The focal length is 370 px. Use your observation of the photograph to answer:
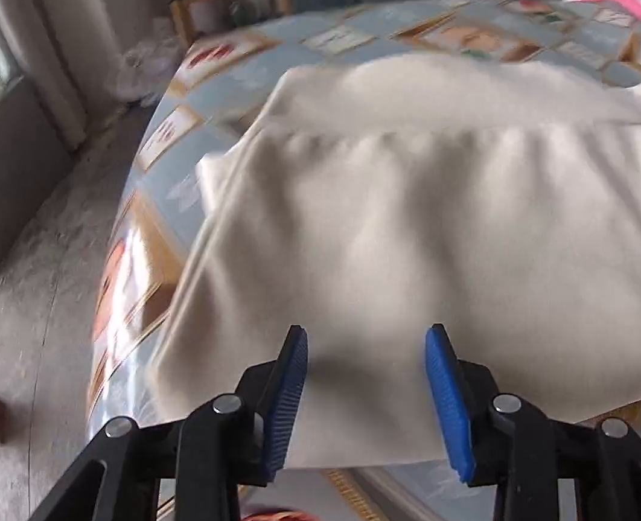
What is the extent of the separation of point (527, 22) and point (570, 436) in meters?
0.506

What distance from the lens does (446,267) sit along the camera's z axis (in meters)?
0.149

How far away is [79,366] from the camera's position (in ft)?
2.280

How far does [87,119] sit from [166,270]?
1538mm

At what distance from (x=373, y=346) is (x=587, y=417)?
0.092 metres

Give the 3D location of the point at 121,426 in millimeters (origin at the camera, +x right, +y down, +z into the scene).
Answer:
(-48, 39, 72)

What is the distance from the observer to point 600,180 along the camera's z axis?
0.487 feet

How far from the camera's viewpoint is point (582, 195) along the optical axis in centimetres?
14.9

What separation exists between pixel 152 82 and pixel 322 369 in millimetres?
1464

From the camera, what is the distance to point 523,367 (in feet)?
0.399

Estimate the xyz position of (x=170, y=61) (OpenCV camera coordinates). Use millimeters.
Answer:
(-605, -753, 1204)

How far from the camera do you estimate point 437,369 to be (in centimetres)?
9.7

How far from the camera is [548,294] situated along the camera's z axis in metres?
0.135

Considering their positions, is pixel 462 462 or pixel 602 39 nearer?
pixel 462 462

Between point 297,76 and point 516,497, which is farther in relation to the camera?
point 297,76

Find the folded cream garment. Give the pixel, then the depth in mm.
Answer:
(473,247), 153 mm

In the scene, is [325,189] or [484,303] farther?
[325,189]

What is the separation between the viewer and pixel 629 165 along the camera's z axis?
149mm
